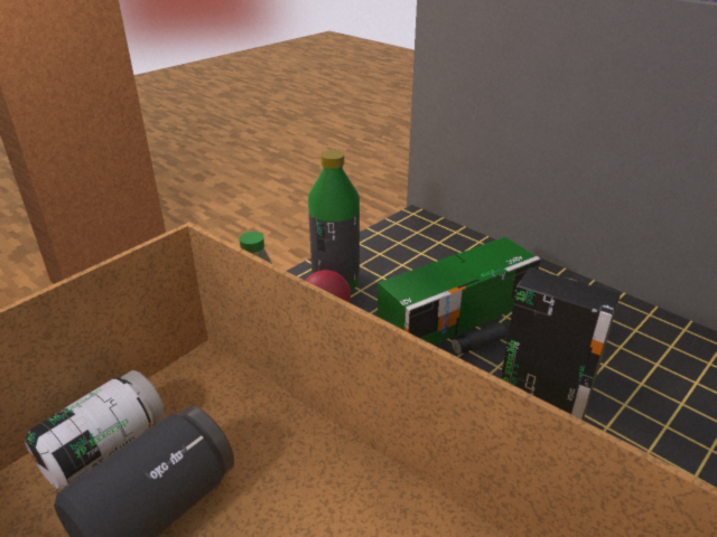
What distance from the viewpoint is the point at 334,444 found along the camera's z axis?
2.068 feet

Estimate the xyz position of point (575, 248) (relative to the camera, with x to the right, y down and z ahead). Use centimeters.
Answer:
(31.8, -2.9, 88.7)

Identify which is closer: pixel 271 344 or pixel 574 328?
pixel 574 328

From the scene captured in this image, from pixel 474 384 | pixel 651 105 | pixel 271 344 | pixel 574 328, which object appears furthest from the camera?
pixel 651 105

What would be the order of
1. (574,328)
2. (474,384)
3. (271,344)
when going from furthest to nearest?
(271,344) → (574,328) → (474,384)

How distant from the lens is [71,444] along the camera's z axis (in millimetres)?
558

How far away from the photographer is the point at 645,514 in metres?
0.431

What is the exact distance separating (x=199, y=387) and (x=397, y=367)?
27.3 centimetres

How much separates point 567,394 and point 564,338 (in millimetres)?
69

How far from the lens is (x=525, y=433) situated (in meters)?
0.474

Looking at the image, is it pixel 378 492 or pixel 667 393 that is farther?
pixel 667 393

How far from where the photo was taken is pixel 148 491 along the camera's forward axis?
0.503 m

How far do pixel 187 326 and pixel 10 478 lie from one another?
236 mm

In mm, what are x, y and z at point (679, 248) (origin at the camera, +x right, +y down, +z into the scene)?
(414, -25, 779)

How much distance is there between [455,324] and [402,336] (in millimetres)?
264

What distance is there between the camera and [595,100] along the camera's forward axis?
0.777 m

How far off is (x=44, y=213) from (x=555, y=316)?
212.1 centimetres

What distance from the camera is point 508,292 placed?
0.797m

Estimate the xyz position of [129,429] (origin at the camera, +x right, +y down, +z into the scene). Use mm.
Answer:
(-225, 158, 595)

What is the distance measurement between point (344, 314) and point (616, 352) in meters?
0.392

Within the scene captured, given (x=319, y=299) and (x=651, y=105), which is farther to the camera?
(x=651, y=105)

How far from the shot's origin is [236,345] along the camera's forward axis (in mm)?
725

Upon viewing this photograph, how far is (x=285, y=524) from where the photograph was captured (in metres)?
0.554
